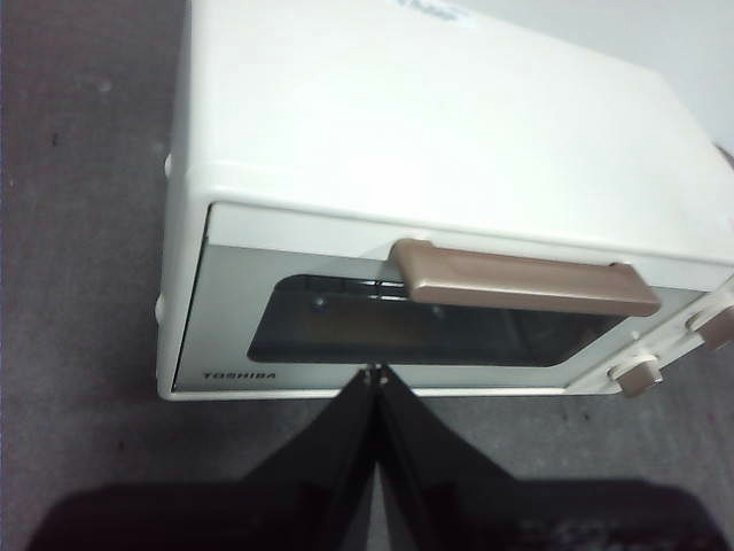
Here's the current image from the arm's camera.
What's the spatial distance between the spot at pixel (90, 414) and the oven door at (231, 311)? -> ~0.143 m
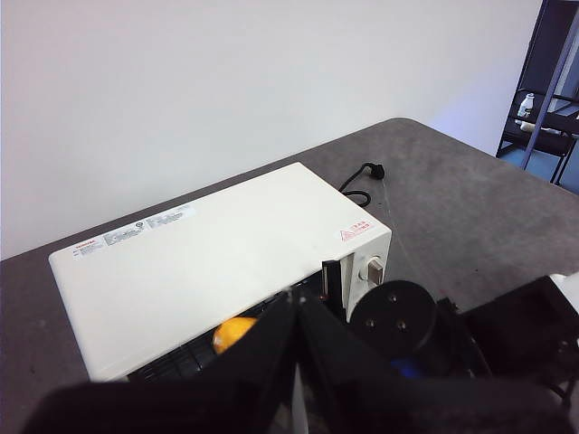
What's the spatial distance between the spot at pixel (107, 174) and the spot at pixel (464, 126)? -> ~1.189 m
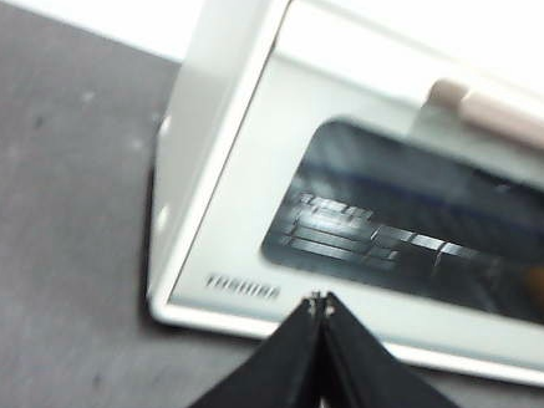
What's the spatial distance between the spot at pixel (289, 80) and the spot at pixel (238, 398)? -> ~0.168 m
